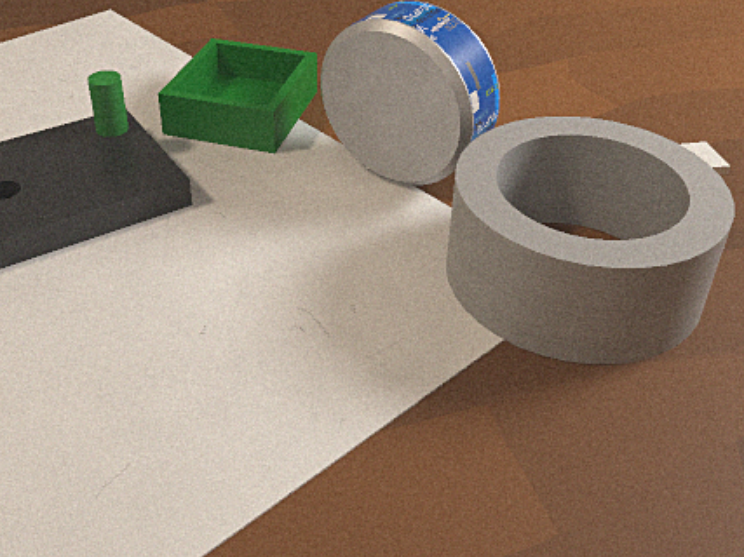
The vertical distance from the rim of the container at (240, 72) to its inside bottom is 20 mm.
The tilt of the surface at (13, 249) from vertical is 0°.
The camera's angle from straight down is 50°.
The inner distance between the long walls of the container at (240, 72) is 55 mm.
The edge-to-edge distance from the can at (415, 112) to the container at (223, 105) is 25 mm.
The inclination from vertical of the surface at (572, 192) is 0°.
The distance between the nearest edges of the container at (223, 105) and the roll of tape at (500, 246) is 112 mm.
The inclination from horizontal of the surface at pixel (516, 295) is 90°.
